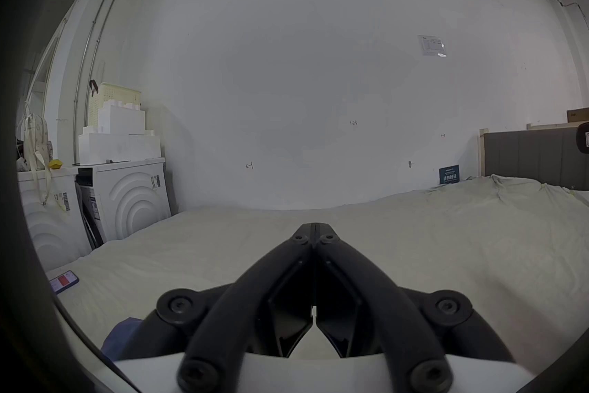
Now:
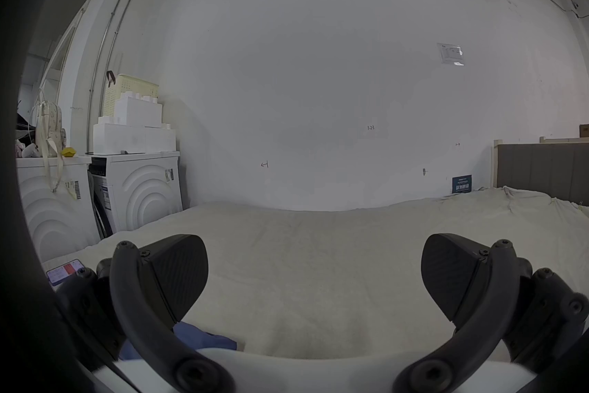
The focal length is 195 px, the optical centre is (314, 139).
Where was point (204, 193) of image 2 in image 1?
[191, 198]
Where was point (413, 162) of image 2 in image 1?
[398, 155]
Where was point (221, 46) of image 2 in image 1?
[201, 49]
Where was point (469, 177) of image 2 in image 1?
[456, 167]
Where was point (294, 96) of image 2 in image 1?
[275, 96]
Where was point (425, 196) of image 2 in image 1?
[412, 188]
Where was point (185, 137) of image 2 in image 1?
[170, 142]
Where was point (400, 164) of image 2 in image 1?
[385, 158]
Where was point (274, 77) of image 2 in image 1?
[254, 77]
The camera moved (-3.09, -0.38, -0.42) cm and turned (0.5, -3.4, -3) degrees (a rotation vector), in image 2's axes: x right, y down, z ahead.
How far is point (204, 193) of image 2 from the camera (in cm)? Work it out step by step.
Same point in image 1: (191, 198)
Lens distortion: too large to triangulate
Depth ≈ 117.6 cm
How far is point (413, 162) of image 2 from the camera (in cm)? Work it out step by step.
Same point in image 1: (398, 155)
Lens distortion: too large to triangulate
Depth ≈ 107.9 cm
